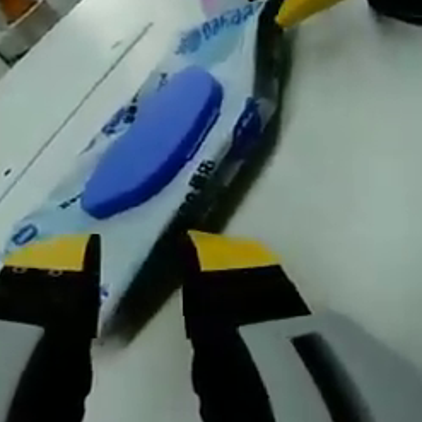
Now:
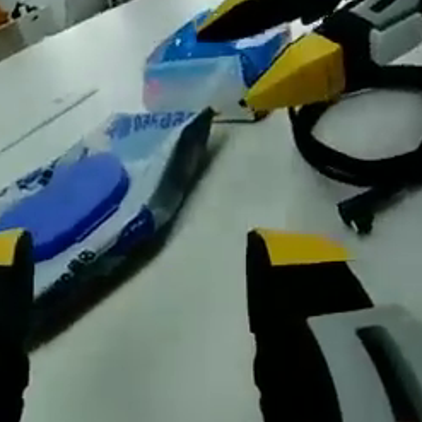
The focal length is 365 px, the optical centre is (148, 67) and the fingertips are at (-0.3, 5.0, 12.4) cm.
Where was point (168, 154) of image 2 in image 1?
[252, 45]
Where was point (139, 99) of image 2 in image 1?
[199, 11]
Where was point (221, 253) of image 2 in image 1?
[338, 125]
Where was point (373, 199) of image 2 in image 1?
out of view
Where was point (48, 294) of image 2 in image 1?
[177, 222]
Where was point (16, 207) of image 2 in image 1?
[108, 154]
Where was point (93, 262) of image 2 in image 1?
[214, 172]
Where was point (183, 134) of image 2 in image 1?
[259, 24]
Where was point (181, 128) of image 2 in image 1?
[256, 19]
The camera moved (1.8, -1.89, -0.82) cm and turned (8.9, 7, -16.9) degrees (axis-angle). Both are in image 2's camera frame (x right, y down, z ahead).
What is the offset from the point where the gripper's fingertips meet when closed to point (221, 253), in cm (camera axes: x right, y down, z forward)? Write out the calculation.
In image 1: (338, 125)
Lens distortion: too large to triangulate
Depth by eye ≈ 15.3 cm
Right of the camera ≈ 3.4 cm
Down from the camera ≈ 8.8 cm
From the fingertips = (right, down, depth) - fingertips = (3.4, 8.8, 15.3) - (-0.3, 5.0, 12.4) = (3.7, 3.8, 2.9) cm
Between the fingers? no
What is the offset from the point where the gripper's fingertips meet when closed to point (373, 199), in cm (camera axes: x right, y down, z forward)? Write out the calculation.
In image 1: out of view, so can't triangulate
Depth by eye ≈ 13.3 cm
Right of the camera ≈ 10.1 cm
Down from the camera ≈ 5.9 cm
From the fingertips = (right, down, depth) - fingertips = (10.1, 5.9, 13.3) - (-0.3, 5.0, 12.4) = (10.4, 0.9, 0.9) cm
Between the fingers? no
